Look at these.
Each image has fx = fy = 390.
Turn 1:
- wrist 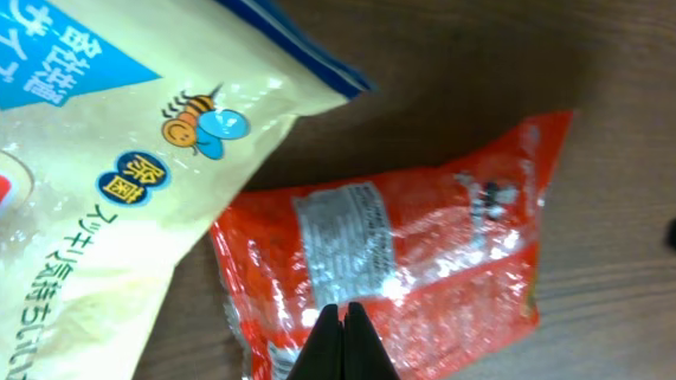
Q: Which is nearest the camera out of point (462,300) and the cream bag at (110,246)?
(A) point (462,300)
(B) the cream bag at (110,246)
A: (B) the cream bag at (110,246)
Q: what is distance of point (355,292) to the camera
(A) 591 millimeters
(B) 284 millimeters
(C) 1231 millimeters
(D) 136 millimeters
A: (D) 136 millimeters
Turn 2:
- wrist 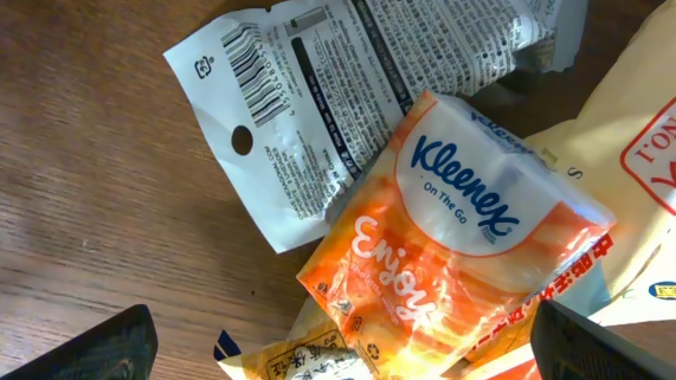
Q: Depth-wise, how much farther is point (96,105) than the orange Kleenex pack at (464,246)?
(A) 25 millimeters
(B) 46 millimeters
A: (B) 46 millimeters
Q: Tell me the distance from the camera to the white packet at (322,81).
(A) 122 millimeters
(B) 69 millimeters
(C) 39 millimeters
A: (A) 122 millimeters
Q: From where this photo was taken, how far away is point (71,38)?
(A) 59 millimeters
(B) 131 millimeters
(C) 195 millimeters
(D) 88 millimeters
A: (B) 131 millimeters
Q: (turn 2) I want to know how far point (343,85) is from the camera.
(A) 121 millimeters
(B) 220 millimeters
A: (A) 121 millimeters
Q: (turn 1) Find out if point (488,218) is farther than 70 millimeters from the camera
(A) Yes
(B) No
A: (A) Yes
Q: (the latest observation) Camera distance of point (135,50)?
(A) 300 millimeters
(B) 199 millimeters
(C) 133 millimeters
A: (C) 133 millimeters
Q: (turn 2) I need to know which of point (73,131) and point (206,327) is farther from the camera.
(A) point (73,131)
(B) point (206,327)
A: (B) point (206,327)
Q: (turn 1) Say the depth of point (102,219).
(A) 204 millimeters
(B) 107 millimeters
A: (B) 107 millimeters
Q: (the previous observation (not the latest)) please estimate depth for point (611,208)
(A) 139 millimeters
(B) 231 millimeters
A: (B) 231 millimeters
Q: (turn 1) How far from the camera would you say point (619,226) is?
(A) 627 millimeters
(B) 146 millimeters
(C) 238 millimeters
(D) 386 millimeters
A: (C) 238 millimeters
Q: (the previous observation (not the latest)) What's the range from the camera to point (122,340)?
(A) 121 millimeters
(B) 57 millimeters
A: (A) 121 millimeters
